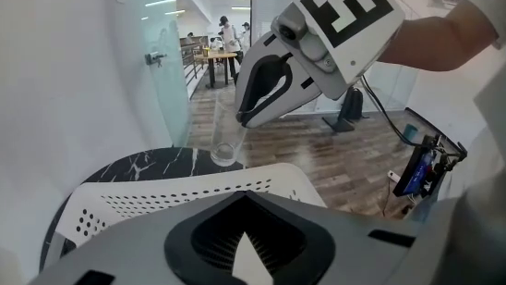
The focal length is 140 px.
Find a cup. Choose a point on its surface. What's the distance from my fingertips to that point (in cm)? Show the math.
Where the fingertips would meet: pixel (251, 187), depth ≈ 11.0 cm
Cup: pixel (229, 133), depth ≈ 19.3 cm
Ahead = object depth − fingertip depth = 19.3 − 11.0 = 8.3 cm
Right of the fingertips ≈ -2.5 cm
Down from the fingertips ≈ -3.8 cm
Distance = √(ahead² + right² + down²) = √(8.3² + (-2.5)² + (-3.8)²) = 9.5 cm
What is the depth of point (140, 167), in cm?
42.0
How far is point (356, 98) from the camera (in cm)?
177.8
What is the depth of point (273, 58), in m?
0.14
